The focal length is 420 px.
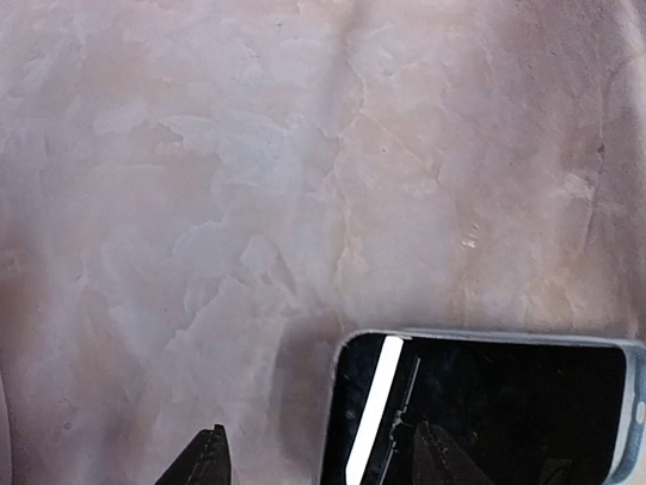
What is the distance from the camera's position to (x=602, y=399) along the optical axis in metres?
0.157

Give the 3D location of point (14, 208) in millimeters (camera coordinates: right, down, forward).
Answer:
(-129, -14, 144)

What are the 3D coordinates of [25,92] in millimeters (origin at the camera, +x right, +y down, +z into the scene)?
(-139, -70, 154)

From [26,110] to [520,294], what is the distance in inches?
9.32

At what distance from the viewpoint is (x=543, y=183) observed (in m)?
0.185

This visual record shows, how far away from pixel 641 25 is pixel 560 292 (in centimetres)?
25.3

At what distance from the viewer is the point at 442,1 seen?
0.199m

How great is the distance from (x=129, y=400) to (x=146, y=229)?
65mm

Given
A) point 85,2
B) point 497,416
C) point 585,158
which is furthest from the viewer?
point 585,158

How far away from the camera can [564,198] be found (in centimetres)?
18.5

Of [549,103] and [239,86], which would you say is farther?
[549,103]

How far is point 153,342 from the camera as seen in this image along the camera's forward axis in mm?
144

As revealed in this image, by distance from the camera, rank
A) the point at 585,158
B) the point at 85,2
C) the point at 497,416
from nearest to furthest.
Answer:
the point at 497,416
the point at 85,2
the point at 585,158

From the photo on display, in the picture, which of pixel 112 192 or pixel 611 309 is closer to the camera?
pixel 112 192

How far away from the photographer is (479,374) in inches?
5.89

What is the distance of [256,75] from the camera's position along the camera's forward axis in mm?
172

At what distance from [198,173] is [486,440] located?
155 mm

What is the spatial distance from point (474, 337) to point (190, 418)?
0.111m

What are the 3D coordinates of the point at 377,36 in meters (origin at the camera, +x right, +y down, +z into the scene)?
(0.027, -0.099, 0.186)

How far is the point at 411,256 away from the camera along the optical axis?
0.545 ft

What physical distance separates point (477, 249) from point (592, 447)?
111 millimetres

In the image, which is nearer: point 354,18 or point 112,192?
point 112,192

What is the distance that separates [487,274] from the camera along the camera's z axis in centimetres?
17.0
